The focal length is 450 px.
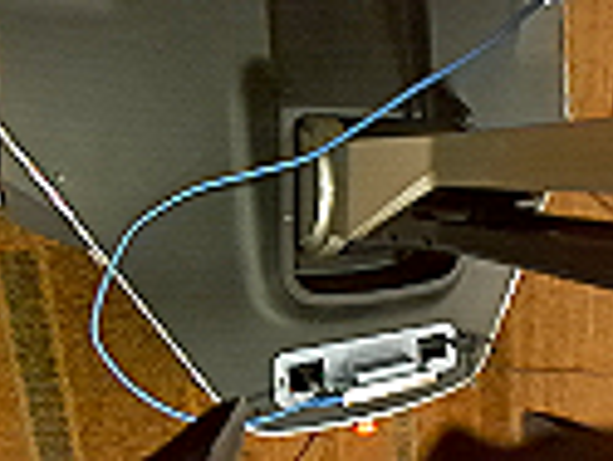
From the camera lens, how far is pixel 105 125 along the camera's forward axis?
0.36 metres

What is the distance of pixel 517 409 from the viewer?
3.429ft

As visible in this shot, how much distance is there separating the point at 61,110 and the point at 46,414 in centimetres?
50.2

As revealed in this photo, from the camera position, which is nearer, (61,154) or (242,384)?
(61,154)

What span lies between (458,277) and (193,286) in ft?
0.91

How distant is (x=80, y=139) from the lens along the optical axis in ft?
1.15

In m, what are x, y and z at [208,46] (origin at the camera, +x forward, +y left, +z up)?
(0.383, 0.084, 0.158)

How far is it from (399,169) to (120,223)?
22.4cm

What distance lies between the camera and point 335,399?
411 millimetres

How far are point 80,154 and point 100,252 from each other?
0.257 ft

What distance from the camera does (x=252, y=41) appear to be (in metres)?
0.40

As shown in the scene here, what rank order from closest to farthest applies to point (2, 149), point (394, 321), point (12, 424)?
1. point (2, 149)
2. point (394, 321)
3. point (12, 424)

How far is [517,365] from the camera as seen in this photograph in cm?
102.3

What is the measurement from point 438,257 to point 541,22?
1.089 feet

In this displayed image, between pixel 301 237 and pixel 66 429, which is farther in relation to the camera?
pixel 66 429

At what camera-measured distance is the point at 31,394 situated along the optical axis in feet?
2.07

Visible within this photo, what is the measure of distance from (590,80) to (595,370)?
2.367 ft

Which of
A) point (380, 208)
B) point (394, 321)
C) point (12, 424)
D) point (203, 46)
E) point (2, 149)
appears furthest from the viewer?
point (12, 424)

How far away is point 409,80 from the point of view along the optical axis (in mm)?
502

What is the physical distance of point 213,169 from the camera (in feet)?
1.25

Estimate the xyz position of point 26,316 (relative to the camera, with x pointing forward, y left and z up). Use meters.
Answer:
(0.618, 0.387, -0.119)

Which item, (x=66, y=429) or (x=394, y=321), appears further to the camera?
(x=66, y=429)

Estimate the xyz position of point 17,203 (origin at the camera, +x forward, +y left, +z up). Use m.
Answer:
(0.377, 0.244, 0.023)
